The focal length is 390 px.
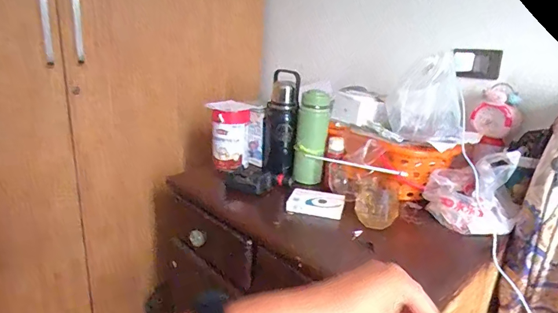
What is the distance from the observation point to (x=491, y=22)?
4.424 feet

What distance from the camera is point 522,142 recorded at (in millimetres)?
918

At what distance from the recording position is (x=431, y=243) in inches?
33.40

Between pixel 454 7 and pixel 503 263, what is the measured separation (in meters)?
0.903

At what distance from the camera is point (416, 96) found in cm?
89.4

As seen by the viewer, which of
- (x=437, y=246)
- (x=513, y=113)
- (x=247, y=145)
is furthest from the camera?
(x=247, y=145)

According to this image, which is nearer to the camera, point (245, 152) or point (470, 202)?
point (470, 202)

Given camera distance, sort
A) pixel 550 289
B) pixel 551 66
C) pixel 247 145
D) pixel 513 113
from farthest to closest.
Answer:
1. pixel 551 66
2. pixel 247 145
3. pixel 513 113
4. pixel 550 289

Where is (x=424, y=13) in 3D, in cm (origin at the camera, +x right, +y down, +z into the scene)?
(49.2, -48.4, 131.9)

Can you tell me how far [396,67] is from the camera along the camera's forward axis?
4.659 ft

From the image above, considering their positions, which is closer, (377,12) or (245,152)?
(245,152)

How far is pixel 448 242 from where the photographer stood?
840 mm

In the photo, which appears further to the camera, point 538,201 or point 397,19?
point 397,19

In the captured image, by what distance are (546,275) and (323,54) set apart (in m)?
0.918

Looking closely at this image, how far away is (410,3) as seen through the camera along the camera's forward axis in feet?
4.228

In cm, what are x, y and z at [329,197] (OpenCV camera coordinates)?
(11.2, 9.2, 87.5)

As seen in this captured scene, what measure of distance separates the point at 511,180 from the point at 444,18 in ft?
2.383

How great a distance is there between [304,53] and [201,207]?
0.649 m

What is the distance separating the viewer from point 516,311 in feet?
2.626

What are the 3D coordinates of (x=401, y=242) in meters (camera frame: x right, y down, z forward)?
(0.268, 0.189, 0.853)

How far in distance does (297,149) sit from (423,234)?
1.163ft

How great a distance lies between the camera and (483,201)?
793 mm

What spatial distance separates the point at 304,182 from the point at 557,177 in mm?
542
